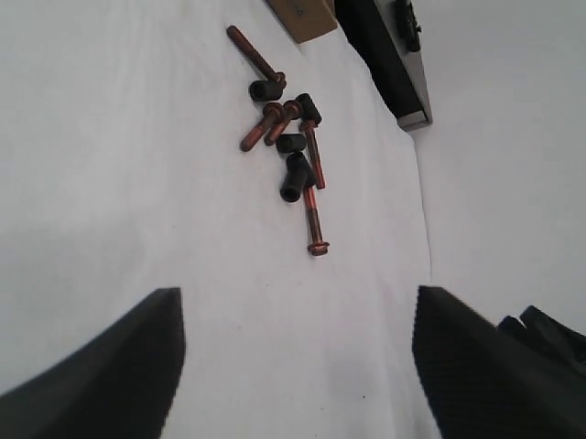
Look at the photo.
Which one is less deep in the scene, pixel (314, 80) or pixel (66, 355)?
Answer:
Pixel (66, 355)
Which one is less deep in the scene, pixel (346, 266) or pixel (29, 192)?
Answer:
Pixel (29, 192)
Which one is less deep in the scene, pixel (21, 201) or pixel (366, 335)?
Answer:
Pixel (21, 201)
